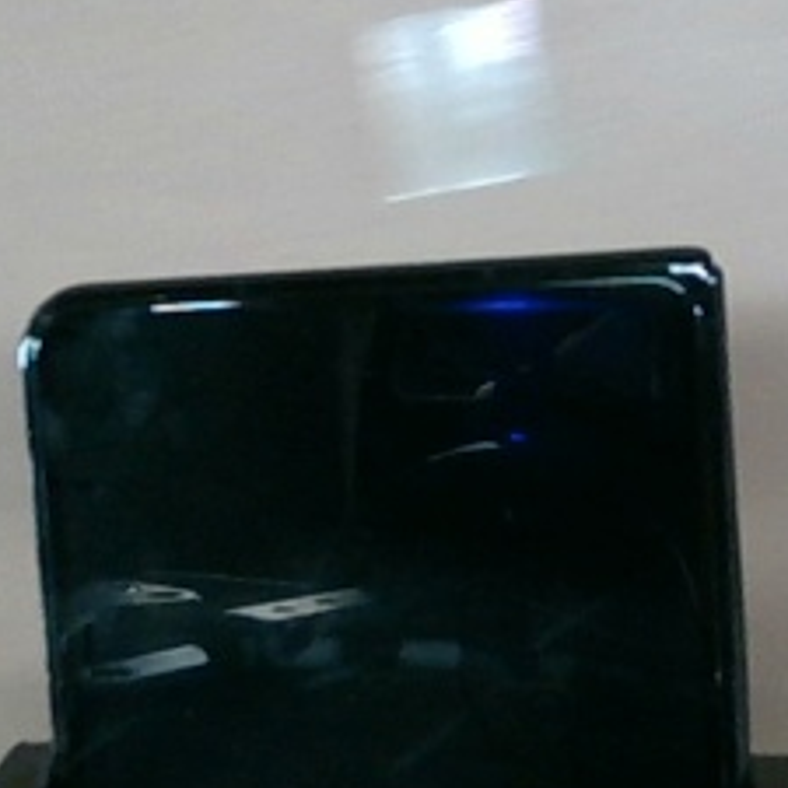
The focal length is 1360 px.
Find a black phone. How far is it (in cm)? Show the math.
Position in the image: (394, 562)
Edge pixels: (58, 719), (740, 677)
Size in the image = √((740 − 58)² + (719 − 677)²) = 683 px
Physical size ≈ 6.7 cm
Depth = focal length × physical size ÷ size in the image = 1360 × 6.7 ÷ 683 = 13.3 cm
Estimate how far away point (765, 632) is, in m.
0.23
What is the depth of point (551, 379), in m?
0.13
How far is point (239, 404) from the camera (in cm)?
13.1
